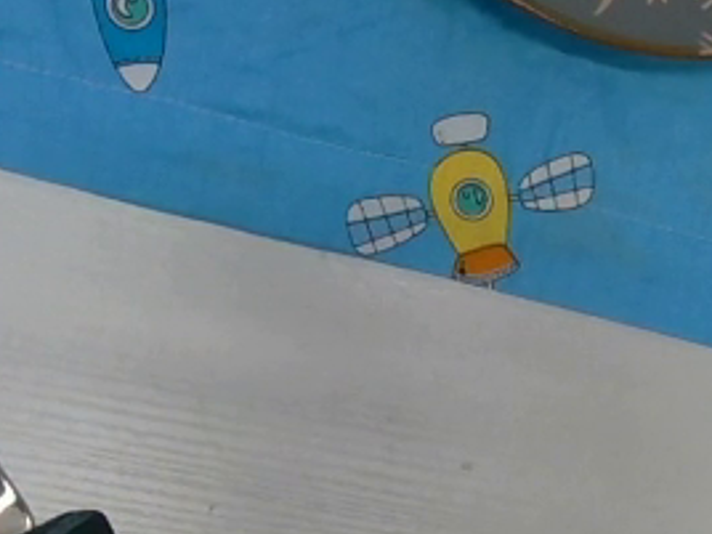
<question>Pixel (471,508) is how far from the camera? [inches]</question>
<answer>11.9 inches</answer>
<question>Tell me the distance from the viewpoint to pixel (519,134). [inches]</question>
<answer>11.6 inches</answer>
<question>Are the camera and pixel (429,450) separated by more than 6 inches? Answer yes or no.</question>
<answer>yes</answer>
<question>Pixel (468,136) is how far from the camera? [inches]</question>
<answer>11.5 inches</answer>
